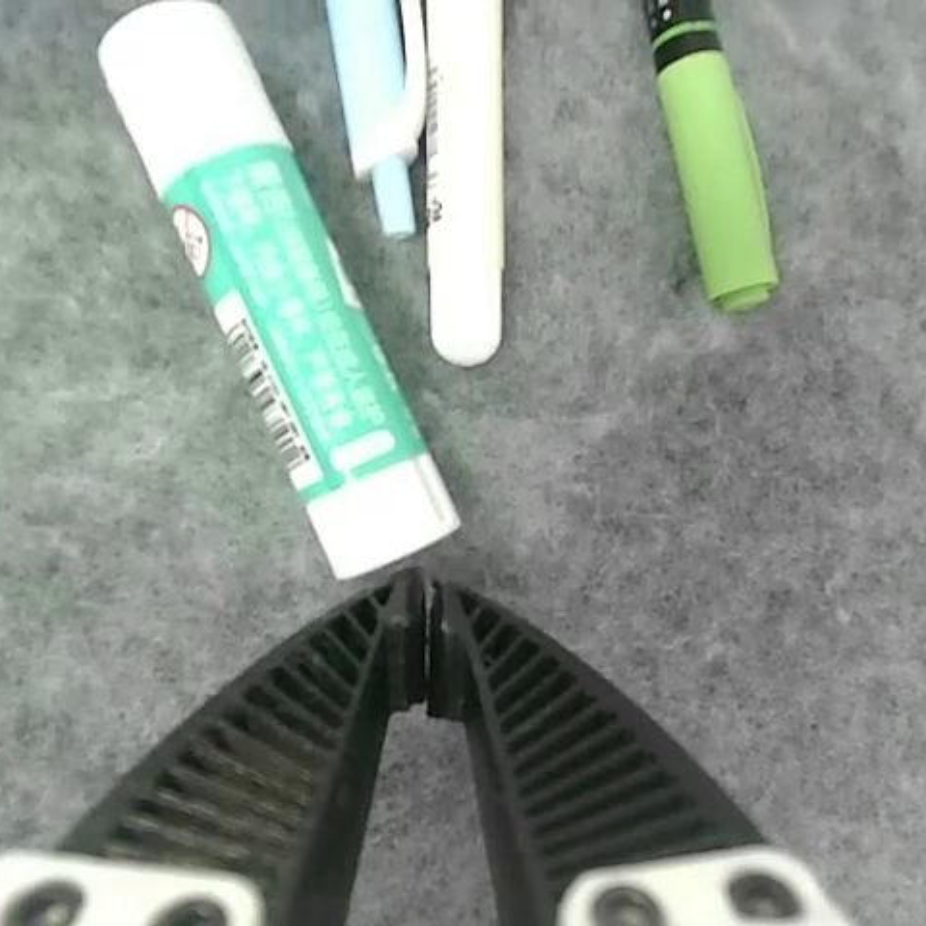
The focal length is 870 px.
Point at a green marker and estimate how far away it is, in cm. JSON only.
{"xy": [716, 166], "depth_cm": 14.1}
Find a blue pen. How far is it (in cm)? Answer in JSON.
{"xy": [371, 95], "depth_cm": 13.4}
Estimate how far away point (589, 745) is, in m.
0.095
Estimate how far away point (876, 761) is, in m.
0.152
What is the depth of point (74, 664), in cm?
12.8
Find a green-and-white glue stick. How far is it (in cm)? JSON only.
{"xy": [284, 301], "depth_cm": 12.2}
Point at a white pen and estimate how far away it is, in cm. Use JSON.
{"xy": [465, 174], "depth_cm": 13.6}
